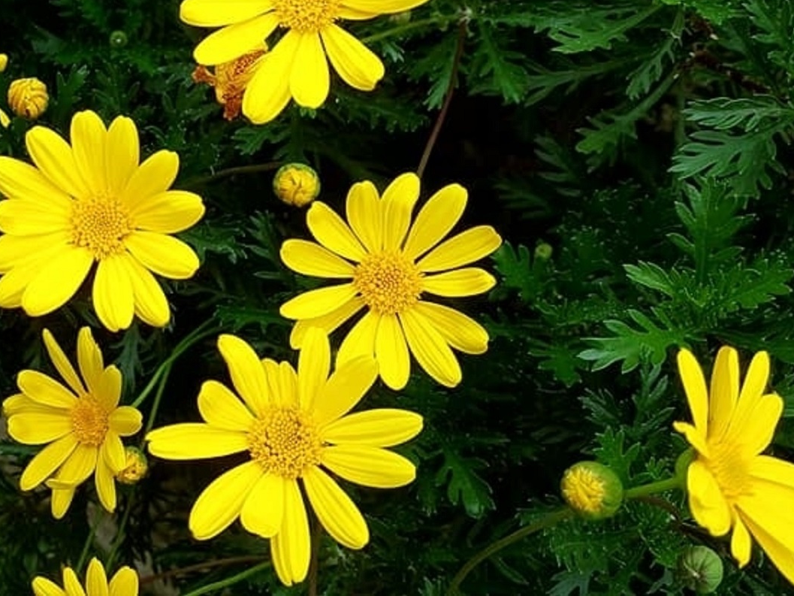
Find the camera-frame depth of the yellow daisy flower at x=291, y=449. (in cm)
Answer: About 38.3 centimeters
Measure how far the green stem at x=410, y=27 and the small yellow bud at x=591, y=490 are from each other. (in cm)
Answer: About 13.0 centimeters
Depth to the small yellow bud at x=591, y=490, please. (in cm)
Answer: About 36.2 centimeters
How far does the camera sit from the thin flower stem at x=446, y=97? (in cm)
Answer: About 44.4 centimeters
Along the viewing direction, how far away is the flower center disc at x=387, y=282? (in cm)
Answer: About 40.8 centimeters
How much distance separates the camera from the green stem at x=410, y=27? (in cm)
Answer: About 43.8 centimeters
